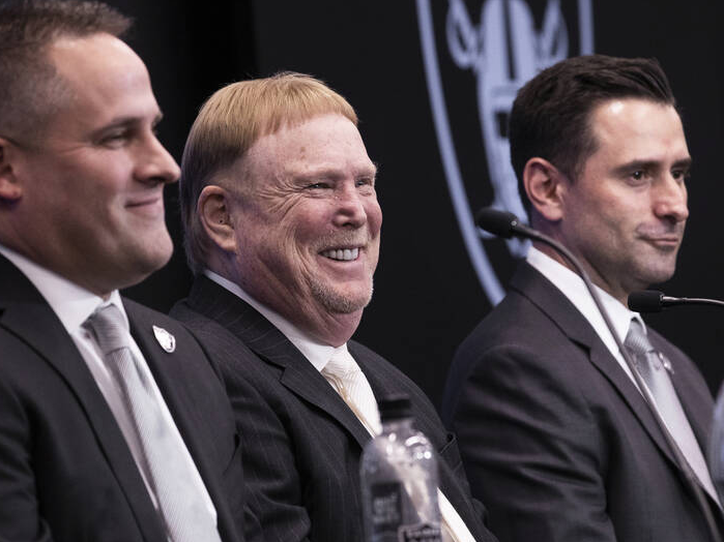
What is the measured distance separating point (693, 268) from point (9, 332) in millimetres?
8363

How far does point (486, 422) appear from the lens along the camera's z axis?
7.25m

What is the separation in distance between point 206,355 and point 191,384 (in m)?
0.37

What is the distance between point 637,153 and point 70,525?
3.69m

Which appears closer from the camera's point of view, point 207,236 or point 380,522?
point 380,522

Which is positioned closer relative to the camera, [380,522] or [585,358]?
[380,522]

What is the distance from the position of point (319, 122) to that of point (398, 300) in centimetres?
403

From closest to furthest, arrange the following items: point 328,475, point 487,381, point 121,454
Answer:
point 121,454, point 328,475, point 487,381

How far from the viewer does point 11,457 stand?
455cm

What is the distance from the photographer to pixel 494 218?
455 centimetres

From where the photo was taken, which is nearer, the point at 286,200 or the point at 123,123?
the point at 123,123

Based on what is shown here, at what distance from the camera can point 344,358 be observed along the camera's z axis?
668cm

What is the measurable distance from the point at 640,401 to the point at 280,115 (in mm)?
1179

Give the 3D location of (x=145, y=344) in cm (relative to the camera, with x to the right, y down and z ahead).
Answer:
(-34, 12, 538)

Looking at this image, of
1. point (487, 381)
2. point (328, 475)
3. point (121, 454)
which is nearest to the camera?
point (121, 454)

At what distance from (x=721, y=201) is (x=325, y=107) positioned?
6.56 meters

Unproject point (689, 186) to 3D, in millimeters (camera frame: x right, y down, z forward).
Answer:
(1260, -325, 13022)

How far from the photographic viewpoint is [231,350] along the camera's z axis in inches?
245

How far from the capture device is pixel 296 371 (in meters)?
6.29

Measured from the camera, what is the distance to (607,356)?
7.50m

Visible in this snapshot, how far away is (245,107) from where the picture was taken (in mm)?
6836

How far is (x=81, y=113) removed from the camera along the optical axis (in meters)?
5.18

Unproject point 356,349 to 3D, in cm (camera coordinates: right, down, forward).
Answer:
(-1, 16, 705)
